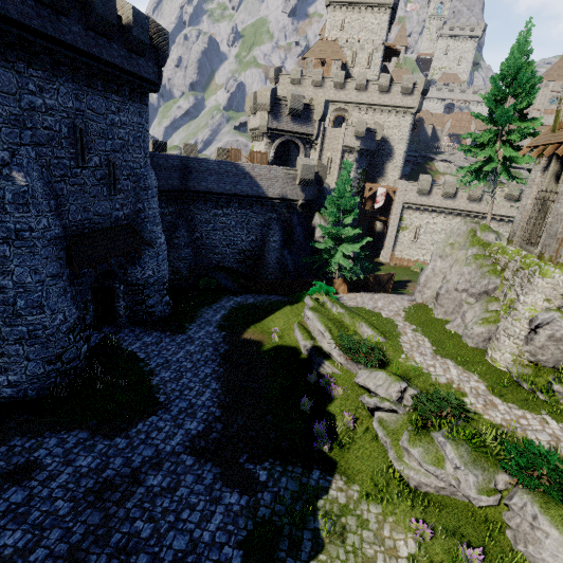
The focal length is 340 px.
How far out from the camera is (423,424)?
1302 centimetres

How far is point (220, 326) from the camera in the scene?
22.8 metres

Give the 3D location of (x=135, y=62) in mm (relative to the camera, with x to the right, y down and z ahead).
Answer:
(-7610, -11414, 17625)

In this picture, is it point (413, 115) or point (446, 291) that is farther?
point (413, 115)

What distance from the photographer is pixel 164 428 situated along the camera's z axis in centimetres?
1383

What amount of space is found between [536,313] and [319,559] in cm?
1399

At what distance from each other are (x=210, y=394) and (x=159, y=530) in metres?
6.57

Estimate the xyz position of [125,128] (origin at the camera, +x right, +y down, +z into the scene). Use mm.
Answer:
(-8538, -8354, 18416)

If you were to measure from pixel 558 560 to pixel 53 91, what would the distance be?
22.9m

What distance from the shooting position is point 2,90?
1190 cm

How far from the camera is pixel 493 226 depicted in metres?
43.0

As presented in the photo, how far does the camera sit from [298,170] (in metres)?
29.5

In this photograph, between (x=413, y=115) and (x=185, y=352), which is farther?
(x=413, y=115)

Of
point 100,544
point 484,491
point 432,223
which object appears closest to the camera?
point 100,544

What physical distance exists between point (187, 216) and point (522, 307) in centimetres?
2402

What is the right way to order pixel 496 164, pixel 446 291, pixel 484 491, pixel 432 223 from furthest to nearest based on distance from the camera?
pixel 432 223 → pixel 496 164 → pixel 446 291 → pixel 484 491

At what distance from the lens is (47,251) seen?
14.0m

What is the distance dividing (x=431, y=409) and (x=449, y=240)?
52.6 ft

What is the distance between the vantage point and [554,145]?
17629mm

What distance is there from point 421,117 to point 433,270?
67.9m

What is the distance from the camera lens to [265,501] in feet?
36.2

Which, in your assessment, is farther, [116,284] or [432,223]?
[432,223]

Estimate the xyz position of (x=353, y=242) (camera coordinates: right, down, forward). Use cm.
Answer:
(594, -317, 2790)
